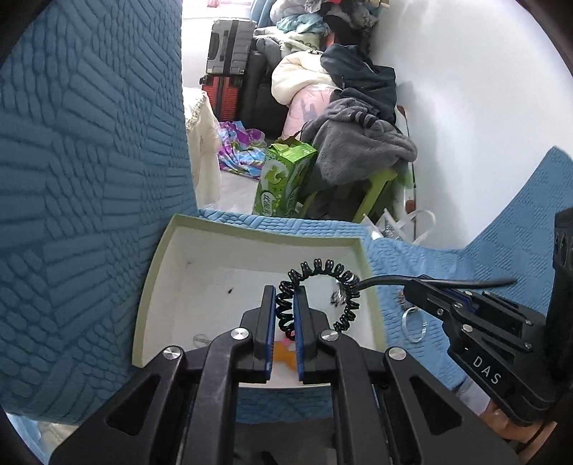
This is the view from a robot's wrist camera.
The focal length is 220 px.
How far does the white box located at (154,279) lie from the point of view of this shot? -> approx. 195 millimeters
Measure the point at (274,82) to the white box located at (154,279), straight line. -> approx. 1139 millimeters
What's the spatial distance between the point at (354,167) and the point at (127,372)? -> approx. 719 millimeters
Identify the one closer to the camera: the point at (274,82) or the point at (154,134). -> the point at (154,134)
